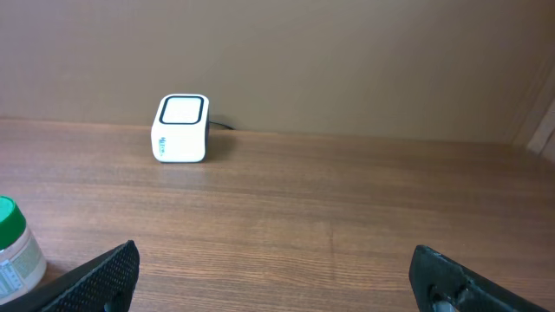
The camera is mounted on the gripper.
- If I drag the white scanner straight away from the jar, which way does it move in the image, right or left?
= right
- Rotate the picture so its right edge becomes the top. Is the jar now above or below the white scanner?
= below
